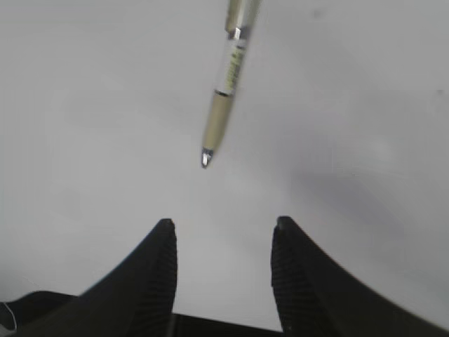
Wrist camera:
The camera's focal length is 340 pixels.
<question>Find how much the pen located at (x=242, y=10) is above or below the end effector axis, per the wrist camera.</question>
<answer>66 mm up.</answer>
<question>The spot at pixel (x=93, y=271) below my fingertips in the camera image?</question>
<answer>Yes.</answer>
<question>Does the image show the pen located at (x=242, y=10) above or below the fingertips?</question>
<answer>Above.</answer>
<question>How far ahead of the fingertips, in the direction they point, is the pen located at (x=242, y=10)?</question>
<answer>117 mm.</answer>
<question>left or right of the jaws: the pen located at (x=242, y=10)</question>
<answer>Right.</answer>
